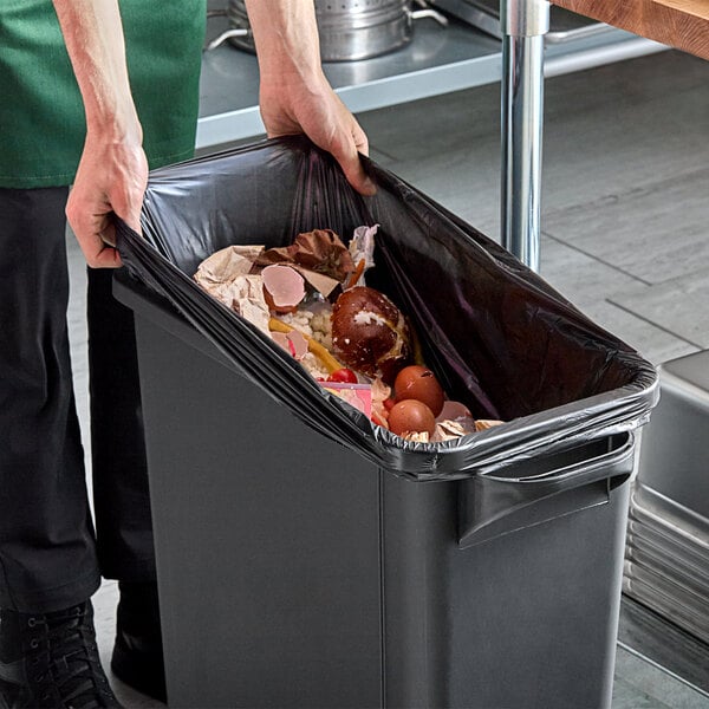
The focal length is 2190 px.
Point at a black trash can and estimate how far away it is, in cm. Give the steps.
Pixel: (365, 500)
Edge pixels: (124, 249), (606, 703)
Size in the image = √((606 − 124)² + (703 − 249)²) = 662 px
Actual size ≈ 59.9 cm
Depth = focal length × actual size / size in the image = 2190 × 59.9 / 662 = 198.2 cm
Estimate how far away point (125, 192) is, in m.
2.090
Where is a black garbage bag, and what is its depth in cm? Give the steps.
Pixel: (425, 279)
Edge pixels: (147, 194), (638, 425)
Size in the image = √((638 − 147)² + (425 − 194)²) = 543 px
Actual size ≈ 52.0 cm
Depth = focal length × actual size / size in the image = 2190 × 52.0 / 543 = 209.7 cm
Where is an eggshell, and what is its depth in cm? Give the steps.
Pixel: (420, 386)
Edge pixels: (398, 373), (442, 402)
Size in the image = √((442 − 398)² + (402 − 373)²) = 53 px
Actual size ≈ 5.0 cm
Depth = focal length × actual size / size in the image = 2190 × 5.0 / 53 = 206.6 cm
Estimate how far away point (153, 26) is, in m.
2.340
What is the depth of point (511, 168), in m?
2.418
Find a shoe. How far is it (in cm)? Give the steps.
Pixel: (140, 641)
Edge pixels: (134, 584), (144, 694)
Size in the image = √((144 − 134)² + (694 − 584)²) = 110 px
Actual size ≈ 12.5 cm
Depth = focal length × actual size / size in the image = 2190 × 12.5 / 110 = 248.9 cm
